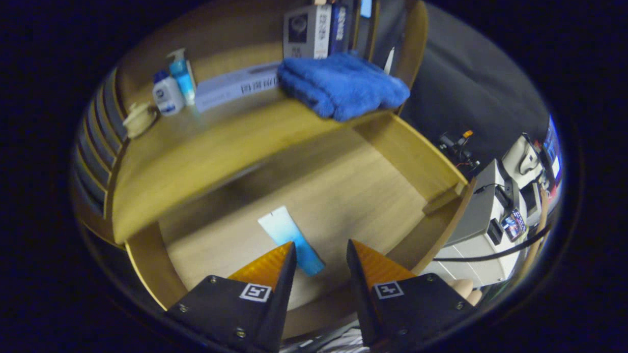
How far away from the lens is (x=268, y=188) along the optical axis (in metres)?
0.266

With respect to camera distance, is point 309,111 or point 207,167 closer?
point 207,167

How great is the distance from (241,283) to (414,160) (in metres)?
0.308

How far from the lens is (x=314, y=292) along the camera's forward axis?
18.1 cm

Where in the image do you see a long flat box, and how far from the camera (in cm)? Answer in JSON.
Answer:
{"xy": [237, 86], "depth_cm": 23.4}

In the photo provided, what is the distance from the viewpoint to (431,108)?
0.753 meters

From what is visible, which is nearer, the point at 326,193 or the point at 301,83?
the point at 301,83

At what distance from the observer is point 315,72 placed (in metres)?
0.180

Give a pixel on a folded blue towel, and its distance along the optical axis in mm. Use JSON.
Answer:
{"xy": [344, 84], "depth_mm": 174}

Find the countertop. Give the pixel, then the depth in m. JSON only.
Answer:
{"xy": [195, 155], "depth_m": 0.164}

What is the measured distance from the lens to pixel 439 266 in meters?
0.411

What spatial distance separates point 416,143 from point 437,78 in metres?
0.838

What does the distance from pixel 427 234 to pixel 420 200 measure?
12.6 centimetres

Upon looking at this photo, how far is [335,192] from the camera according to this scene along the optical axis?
273 mm

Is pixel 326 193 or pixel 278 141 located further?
pixel 326 193

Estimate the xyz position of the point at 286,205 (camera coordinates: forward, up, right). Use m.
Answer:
(0.254, -0.052, -0.043)

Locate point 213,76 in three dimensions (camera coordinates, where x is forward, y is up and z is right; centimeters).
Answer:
(28.6, 29.4, -26.0)

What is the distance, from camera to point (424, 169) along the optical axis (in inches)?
9.72

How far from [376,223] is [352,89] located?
230 millimetres

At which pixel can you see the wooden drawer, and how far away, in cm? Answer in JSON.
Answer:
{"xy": [414, 159], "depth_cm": 25.7}

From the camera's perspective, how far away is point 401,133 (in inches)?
10.00
